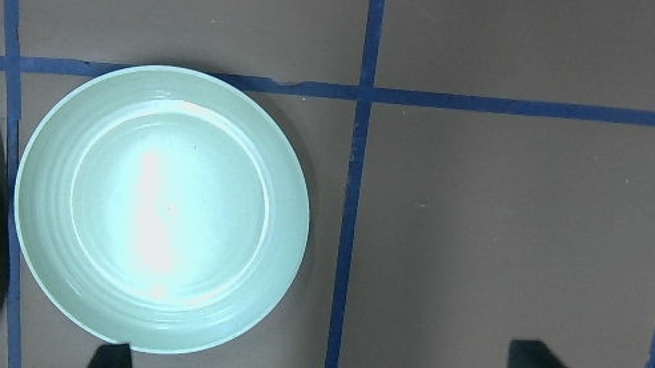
Estimate the camera's range to the plate.
Looks like 432 millimetres.

Not the length, the width: how wide is the plate?
Roughly 196 millimetres.

